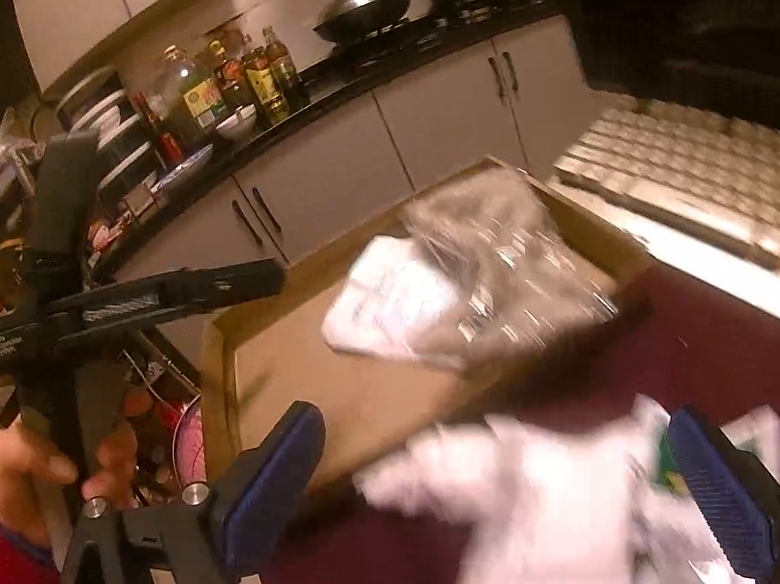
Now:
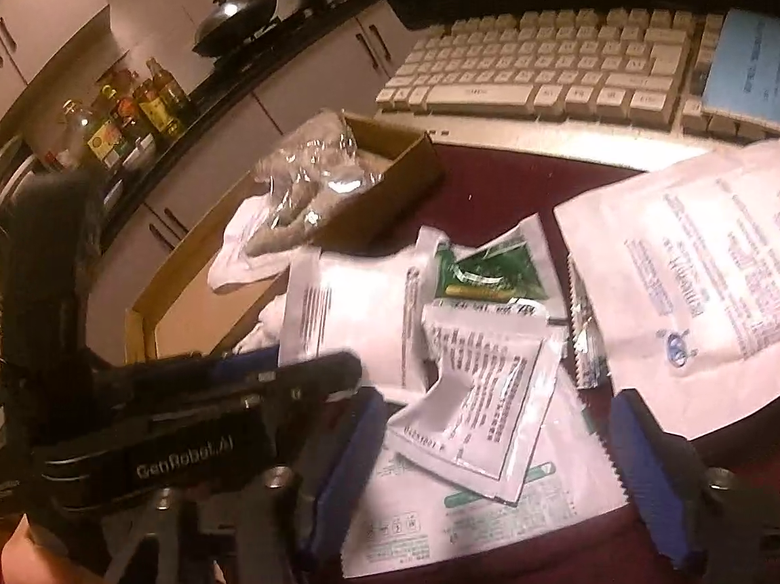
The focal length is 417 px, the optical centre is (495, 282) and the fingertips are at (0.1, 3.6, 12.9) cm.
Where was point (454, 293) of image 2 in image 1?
[669, 482]
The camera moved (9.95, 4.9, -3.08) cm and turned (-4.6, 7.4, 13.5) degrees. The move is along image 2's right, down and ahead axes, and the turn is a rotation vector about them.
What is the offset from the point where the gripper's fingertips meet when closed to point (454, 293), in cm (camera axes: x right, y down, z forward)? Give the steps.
Match in image 1: (669, 482)
Lens distortion: too large to triangulate
Depth ≈ 20.0 cm
Right of the camera = (x - centre x) * depth / focal length = (454 - 495) * 20.0 / 417 = -2.0 cm
Down from the camera = (y - centre y) * depth / focal length = (293 - 282) * 20.0 / 417 = 0.5 cm
Offset = (right, down, depth) - fingertips = (-2.0, 0.5, 20.0) - (0.1, 3.6, 12.9) = (-2.1, -3.1, 7.1) cm
Between the fingers? no
